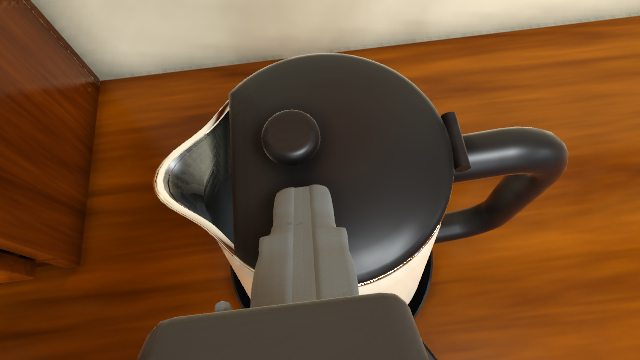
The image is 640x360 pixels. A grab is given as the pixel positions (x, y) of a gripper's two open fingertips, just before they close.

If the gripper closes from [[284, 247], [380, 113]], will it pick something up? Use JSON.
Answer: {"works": false, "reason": "slips"}

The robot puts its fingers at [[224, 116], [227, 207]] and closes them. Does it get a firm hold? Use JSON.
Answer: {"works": false, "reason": "misses"}

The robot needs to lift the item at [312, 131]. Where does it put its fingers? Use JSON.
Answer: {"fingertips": [[243, 165], [345, 138]]}

